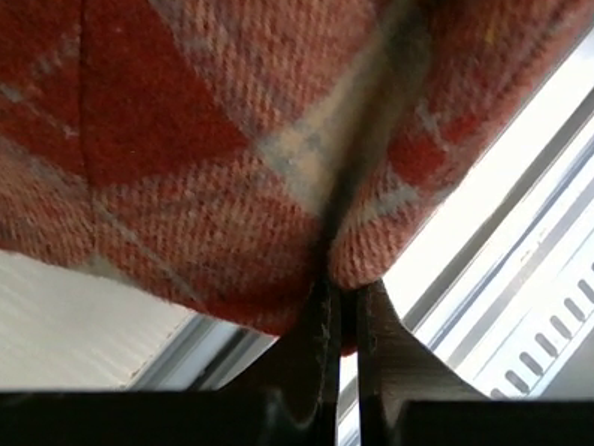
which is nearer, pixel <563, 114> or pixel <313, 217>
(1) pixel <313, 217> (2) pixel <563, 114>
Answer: 1
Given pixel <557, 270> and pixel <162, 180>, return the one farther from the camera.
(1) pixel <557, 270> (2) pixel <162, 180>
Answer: 1
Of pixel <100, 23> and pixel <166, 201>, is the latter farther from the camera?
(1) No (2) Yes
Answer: 2
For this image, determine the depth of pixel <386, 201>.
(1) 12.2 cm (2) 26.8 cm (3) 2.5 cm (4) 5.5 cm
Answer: 1
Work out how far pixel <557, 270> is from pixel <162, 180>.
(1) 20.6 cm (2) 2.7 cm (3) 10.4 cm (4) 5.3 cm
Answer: 1
